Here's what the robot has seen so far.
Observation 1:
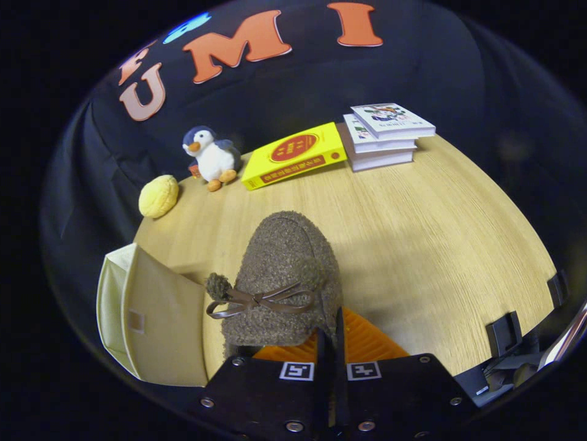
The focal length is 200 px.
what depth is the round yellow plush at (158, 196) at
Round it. 56 cm.
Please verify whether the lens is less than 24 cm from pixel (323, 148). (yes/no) No.
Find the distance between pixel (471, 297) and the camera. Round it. 19 cm.
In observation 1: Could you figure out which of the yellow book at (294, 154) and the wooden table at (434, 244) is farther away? The yellow book.
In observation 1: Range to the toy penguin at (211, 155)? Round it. 53 cm.
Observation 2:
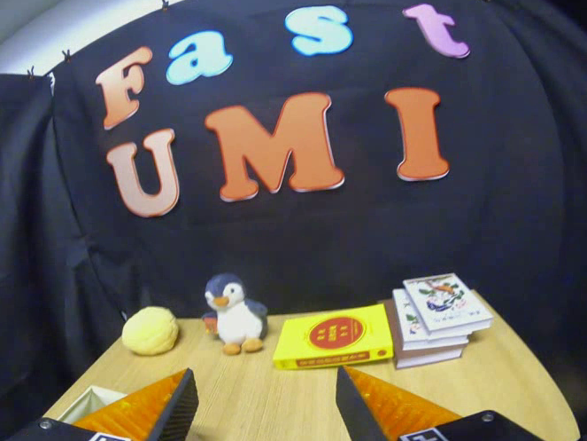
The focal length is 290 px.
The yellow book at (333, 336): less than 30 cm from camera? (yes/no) No.
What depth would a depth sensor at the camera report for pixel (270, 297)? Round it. 90 cm.
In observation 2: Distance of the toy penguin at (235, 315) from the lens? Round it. 66 cm.
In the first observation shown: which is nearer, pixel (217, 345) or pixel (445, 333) Pixel (445, 333).
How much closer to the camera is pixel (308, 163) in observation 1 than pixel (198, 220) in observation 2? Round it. 45 cm.
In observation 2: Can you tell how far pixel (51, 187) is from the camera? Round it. 89 cm.
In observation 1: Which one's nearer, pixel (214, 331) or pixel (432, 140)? Pixel (214, 331).
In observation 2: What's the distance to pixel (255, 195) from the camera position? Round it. 84 cm.
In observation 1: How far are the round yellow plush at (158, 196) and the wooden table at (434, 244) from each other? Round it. 76 cm.
